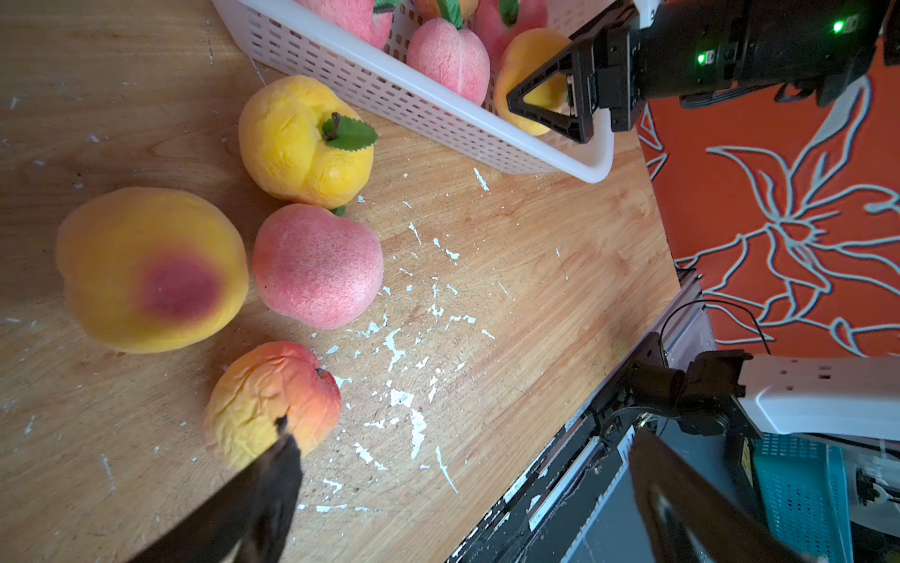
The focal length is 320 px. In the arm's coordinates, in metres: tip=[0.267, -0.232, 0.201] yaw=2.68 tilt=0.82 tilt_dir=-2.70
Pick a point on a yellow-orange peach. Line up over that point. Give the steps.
Yellow-orange peach: pixel (151, 256)
Where the gripper would land: (339, 380)
Error right in the picture ≈ -0.093 m
Error up in the picture ≈ 0.064 m
Picture right, in the arm's axes = (cos(yaw), sin(yaw)) = (cos(2.68), sin(2.68)) = (-0.895, 0.445)
Picture up, in the arm's axes = (-sin(yaw), cos(yaw)) = (-0.445, -0.895)
Move = error right * picture right + error up * picture up = -0.093 * (-0.895, 0.445) + 0.064 * (-0.445, -0.895) = (0.055, -0.099) m
New position = tip + move = (0.267, -0.232) + (0.055, -0.099) = (0.322, -0.331) m
Distance to move = sqrt(0.055^2 + (-0.099)^2) = 0.113 m
Lined up already (within 0.02 m)? 0.113 >= 0.02, so no
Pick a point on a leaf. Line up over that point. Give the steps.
Leaf: pixel (348, 133)
Where the gripper would land: (339, 380)
Error right in the picture ≈ -0.011 m, after correcting for the viewing angle (in raw pixels, the point is right of the landing spot)
Error up in the picture ≈ 0.142 m
Picture right, in the arm's axes = (cos(yaw), sin(yaw)) = (cos(2.68), sin(2.68)) = (-0.895, 0.445)
Picture up, in the arm's axes = (-sin(yaw), cos(yaw)) = (-0.445, -0.895)
Move = error right * picture right + error up * picture up = -0.011 * (-0.895, 0.445) + 0.142 * (-0.445, -0.895) = (-0.053, -0.132) m
New position = tip + move = (0.267, -0.232) + (-0.053, -0.132) = (0.214, -0.364) m
Distance to move = sqrt((-0.053)^2 + (-0.132)^2) = 0.142 m
Lined up already (within 0.02 m)? 0.142 >= 0.02, so no
